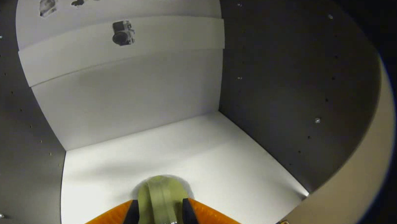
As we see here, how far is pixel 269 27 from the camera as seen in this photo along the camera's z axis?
187 millimetres

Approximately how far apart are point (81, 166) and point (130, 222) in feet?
0.63

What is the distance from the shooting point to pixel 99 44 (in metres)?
0.18

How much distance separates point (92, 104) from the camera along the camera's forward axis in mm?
220

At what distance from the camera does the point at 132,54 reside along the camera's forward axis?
0.22 metres

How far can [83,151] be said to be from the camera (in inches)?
9.27

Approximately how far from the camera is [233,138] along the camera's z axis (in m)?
0.30

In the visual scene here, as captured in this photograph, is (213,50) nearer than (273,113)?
No

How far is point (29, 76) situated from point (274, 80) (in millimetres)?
384

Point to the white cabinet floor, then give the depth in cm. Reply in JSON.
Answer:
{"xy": [199, 153], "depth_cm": 25.9}

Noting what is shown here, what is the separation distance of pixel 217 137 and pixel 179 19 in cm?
25.2

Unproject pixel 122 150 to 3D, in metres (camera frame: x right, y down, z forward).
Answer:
(-0.136, 0.079, 0.251)

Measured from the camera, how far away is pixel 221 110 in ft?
1.23

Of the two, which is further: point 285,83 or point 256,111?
point 256,111

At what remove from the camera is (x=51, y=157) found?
159mm

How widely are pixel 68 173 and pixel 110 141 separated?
0.372ft

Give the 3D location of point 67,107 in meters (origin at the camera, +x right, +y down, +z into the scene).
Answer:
(-0.213, -0.014, 0.195)
